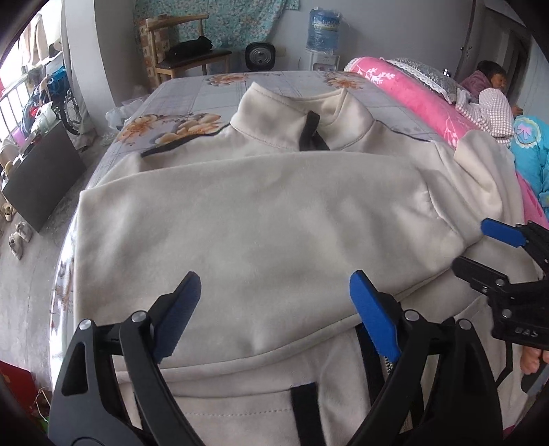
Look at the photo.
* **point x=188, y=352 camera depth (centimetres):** 10
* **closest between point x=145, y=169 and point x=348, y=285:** point x=348, y=285
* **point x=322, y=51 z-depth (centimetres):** 125
